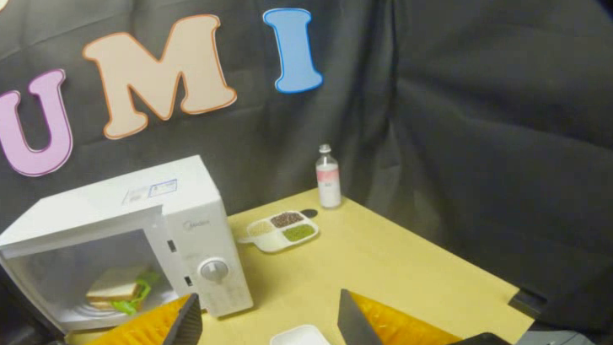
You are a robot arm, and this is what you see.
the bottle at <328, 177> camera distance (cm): 72.8
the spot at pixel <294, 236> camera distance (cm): 63.6
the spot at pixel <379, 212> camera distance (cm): 107.7
